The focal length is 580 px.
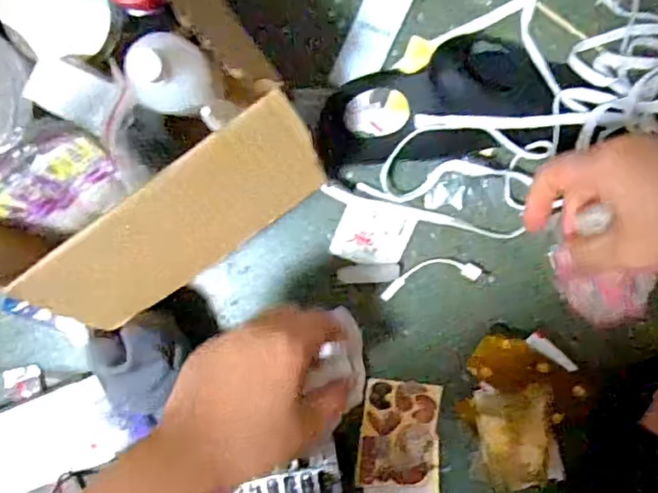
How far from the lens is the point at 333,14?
0.41 m

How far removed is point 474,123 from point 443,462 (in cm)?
25.9

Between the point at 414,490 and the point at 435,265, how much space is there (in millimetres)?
178

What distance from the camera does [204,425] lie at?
289 mm

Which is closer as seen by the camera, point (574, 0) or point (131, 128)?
point (131, 128)

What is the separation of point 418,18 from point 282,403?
0.916ft

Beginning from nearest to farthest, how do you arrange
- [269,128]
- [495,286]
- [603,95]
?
[269,128], [603,95], [495,286]

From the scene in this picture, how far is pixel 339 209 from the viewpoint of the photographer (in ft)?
1.41

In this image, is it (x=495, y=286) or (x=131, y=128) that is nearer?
(x=131, y=128)

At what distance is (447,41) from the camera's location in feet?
1.35

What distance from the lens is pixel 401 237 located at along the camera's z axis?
43.0 cm

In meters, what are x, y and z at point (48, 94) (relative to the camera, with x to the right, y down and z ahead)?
(-0.157, -0.085, 0.349)

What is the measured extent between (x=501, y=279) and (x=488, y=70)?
0.15m

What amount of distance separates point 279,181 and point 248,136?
0.138 ft

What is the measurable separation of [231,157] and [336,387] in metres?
0.19

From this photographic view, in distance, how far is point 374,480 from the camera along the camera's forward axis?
1.470ft

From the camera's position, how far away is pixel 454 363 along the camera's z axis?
1.439 feet

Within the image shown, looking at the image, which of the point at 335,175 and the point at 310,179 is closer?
the point at 310,179

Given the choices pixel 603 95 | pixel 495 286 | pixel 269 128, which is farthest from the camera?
pixel 495 286

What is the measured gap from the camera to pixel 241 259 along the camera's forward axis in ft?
1.43

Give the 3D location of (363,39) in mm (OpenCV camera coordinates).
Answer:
(25, -144, 413)

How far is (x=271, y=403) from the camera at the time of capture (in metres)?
0.30

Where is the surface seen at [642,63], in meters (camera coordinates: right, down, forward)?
(0.213, -0.124, 0.383)
